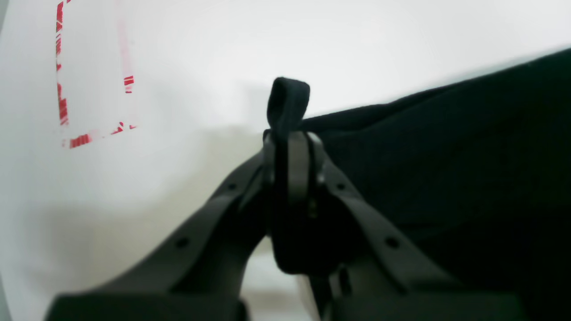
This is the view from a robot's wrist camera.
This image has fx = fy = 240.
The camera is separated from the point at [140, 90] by 19 cm.
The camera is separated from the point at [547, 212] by 11 cm.
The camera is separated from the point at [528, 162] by 11 cm.
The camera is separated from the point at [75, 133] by 21 cm.
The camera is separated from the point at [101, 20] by 21 cm.
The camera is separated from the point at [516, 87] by 12 cm.
